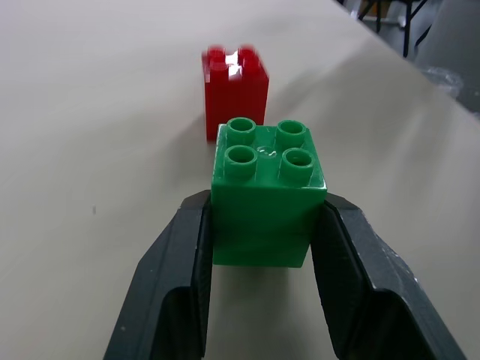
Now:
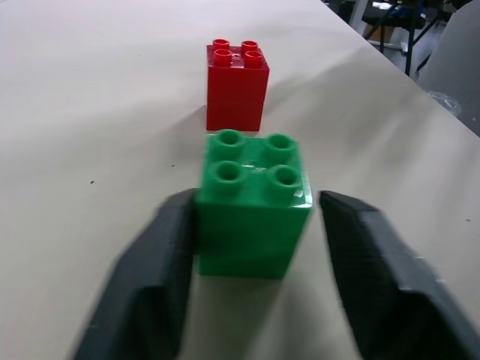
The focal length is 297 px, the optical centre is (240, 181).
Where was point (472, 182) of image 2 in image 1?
out of view
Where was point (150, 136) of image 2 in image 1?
[148, 153]
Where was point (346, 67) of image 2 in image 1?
[351, 61]
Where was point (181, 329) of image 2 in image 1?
on the gripper
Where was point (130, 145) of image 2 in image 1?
[127, 164]
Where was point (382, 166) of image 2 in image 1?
[401, 171]
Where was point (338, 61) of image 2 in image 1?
[342, 54]
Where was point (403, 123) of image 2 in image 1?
[418, 119]
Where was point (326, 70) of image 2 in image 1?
[330, 66]
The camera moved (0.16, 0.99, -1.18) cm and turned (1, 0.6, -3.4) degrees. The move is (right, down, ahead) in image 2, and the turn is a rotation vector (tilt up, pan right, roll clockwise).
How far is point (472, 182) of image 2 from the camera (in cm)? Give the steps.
Same point in image 1: out of view, so can't triangulate
Estimated depth ≈ 14.9 cm
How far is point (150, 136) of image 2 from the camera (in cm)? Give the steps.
Same point in image 1: (148, 153)
Lens distortion: small
With the camera's turn undone = (148, 153) rotated by (-1, -0.6, 3.4) degrees = (146, 153)
Disparity in y = 153 − 136 = 17 px
Pixels from centre = 153 − 181 = -28 px
Depth = (focal length × move down − pixels from centre × move ahead) ÷ disparity = (297 × 0.99 − (-28) × (-1.18)) ÷ 17 = (294.03 − 33.04) ÷ 17 = 260.99 ÷ 17 = 15.4 cm
